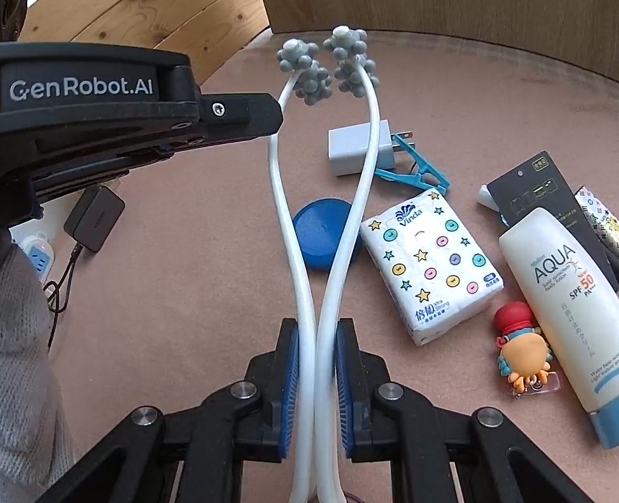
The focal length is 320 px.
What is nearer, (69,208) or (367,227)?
(367,227)

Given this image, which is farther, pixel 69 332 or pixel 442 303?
pixel 69 332

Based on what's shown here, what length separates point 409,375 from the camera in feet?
0.53

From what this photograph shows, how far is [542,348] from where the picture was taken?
0.13 m

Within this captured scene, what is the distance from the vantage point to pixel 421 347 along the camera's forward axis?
0.17m

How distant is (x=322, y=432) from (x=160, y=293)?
19.9cm

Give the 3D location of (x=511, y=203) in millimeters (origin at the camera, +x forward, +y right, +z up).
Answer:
(166, 122, 29)

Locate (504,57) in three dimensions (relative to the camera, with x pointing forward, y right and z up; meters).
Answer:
(0.255, 0.209, 0.208)

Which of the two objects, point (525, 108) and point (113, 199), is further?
point (113, 199)

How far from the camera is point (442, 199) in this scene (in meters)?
0.17

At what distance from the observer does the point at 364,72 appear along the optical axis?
0.15 metres

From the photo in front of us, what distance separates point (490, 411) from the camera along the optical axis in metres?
0.07

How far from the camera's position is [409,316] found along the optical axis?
153 mm

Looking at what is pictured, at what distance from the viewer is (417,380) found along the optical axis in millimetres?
159

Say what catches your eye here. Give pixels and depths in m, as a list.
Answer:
- blue round lid (319, 226): 0.209 m
- teal clip (419, 177): 0.201 m
- crab keychain (521, 352): 0.132 m
- white charger (348, 145): 0.221 m
- sunscreen tube (572, 301): 0.122 m
- pink mat (188, 257): 0.251 m

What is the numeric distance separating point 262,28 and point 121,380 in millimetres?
529

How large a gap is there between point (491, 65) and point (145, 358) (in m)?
0.42

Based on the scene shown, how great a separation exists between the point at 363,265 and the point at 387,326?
0.138 ft
